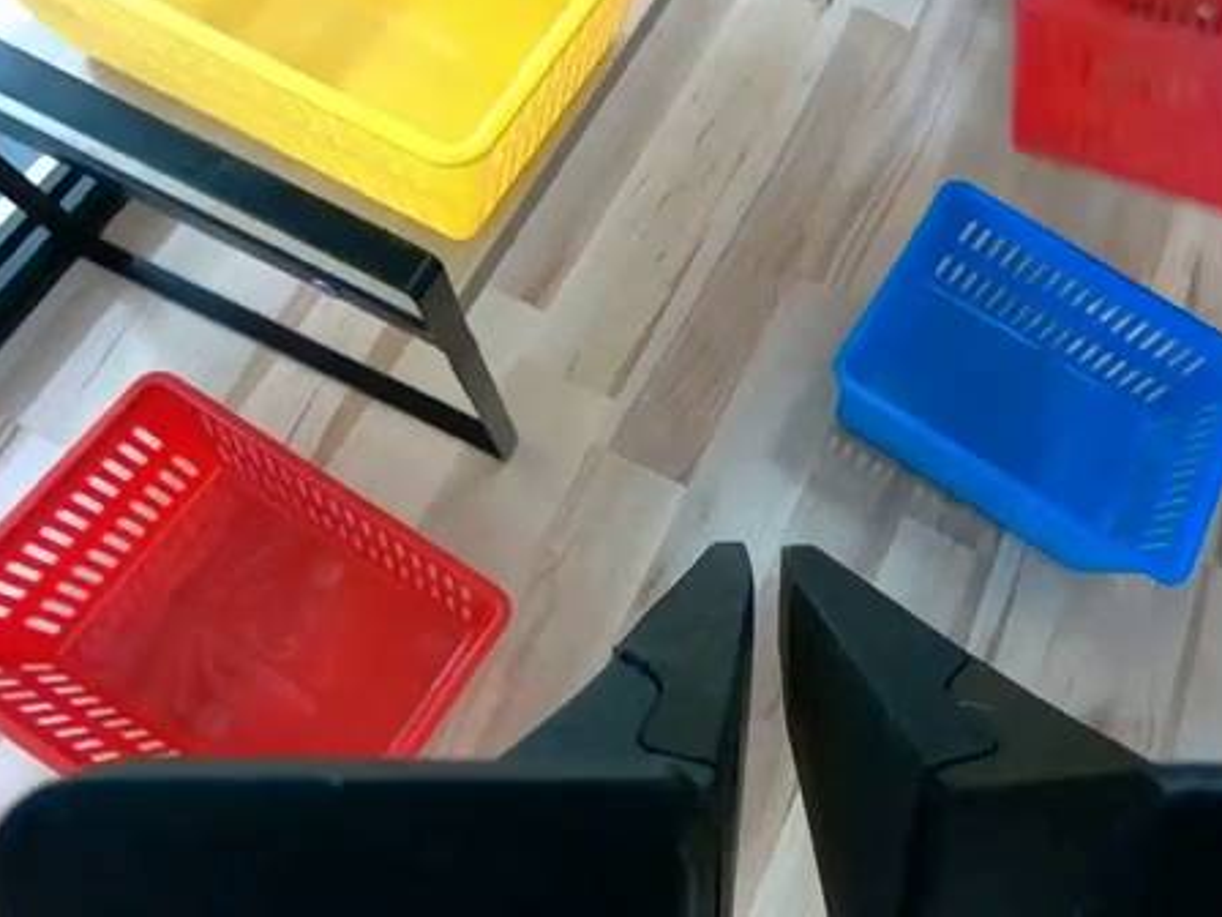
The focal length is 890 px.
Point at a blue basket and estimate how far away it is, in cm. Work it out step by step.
Pixel: (1035, 383)
Opposite edges: (984, 512), (1127, 279)
Span in the image = √((1127 - 984)² + (512 - 279)²) = 273 px
Actual span ≈ 11.6 cm
Depth = focal length × actual span / span in the image = 890 × 11.6 / 273 = 37.8 cm
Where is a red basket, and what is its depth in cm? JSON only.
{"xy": [197, 612], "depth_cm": 33.0}
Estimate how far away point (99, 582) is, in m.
0.321
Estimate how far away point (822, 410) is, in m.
0.395
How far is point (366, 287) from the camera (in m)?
0.226
